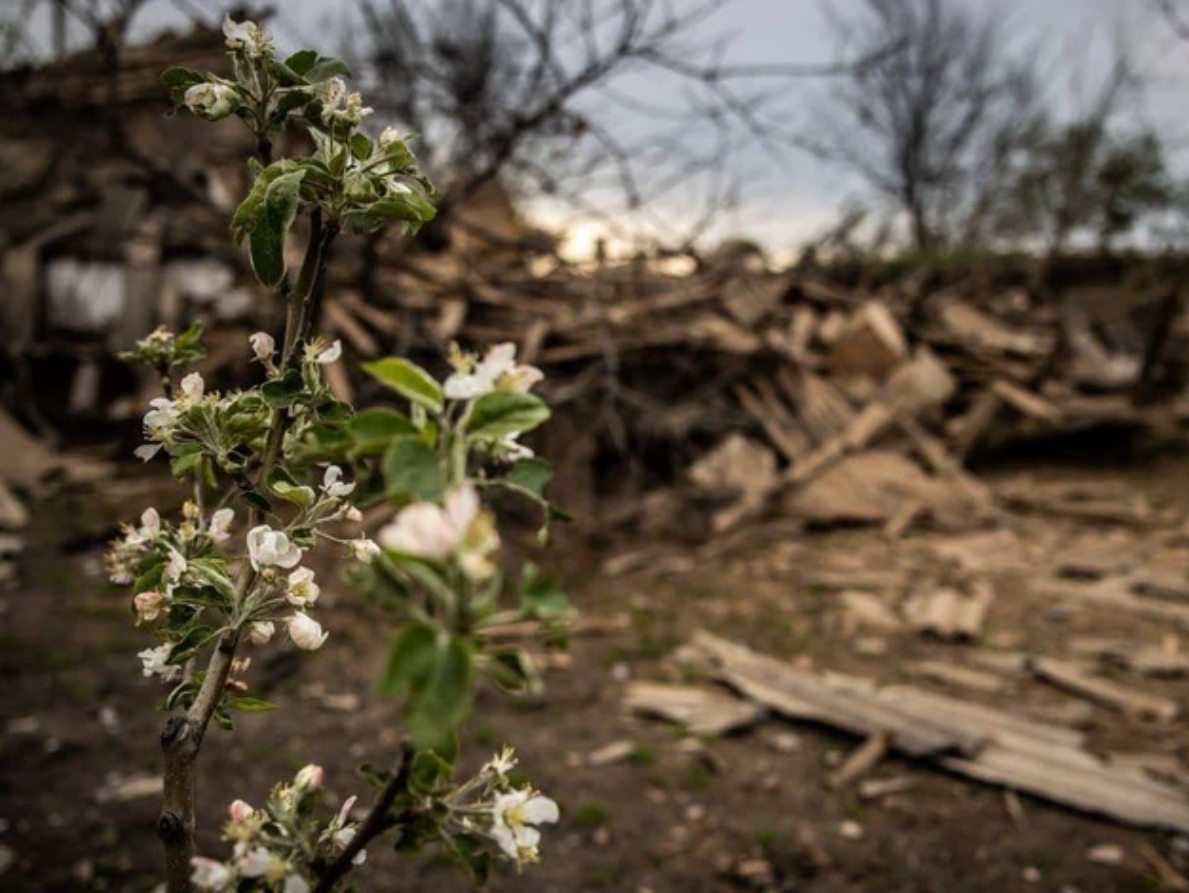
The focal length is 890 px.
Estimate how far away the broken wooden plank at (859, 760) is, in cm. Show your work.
Edges: (830, 787), (888, 736)
True span ≈ 36.9 cm
Span in pixels = √((888 − 830)² + (787 − 736)²) = 77 px
Distance from the camera = focal length × true span / span in pixels = 890 × 36.9 / 77 = 426.5 cm
